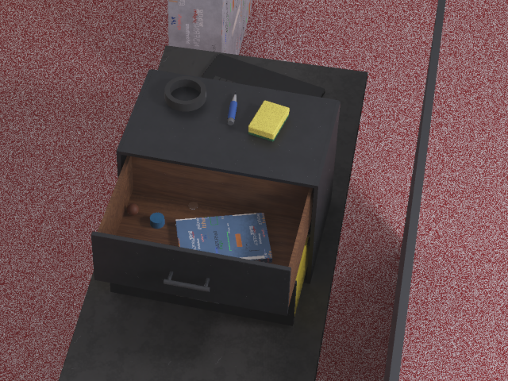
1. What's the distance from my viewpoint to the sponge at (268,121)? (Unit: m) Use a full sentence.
From the viewpoint of this photo, the sponge at (268,121) is 3.5 m away.
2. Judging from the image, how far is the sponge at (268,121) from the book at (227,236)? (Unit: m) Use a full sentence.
The Euclidean distance from the sponge at (268,121) to the book at (227,236) measures 0.3 m.
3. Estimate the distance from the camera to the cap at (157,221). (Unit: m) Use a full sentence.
The camera is separated from the cap at (157,221) by 3.5 m.
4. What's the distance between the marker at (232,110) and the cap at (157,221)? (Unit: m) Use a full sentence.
In the real scene, the marker at (232,110) and the cap at (157,221) are separated by 0.3 m, point to point.
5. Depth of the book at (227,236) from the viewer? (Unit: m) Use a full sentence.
The z-distance from the camera to the book at (227,236) is 3.5 m.
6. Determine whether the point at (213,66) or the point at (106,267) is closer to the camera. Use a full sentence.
Between the point at (213,66) and the point at (106,267), the one that comes first in depth is the point at (106,267).
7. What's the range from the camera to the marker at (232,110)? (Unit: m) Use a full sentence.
The marker at (232,110) has a depth from the camera of 3.6 m.
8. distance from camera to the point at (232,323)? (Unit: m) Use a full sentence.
In camera coordinates, the point at (232,323) has a depth of 3.6 m.
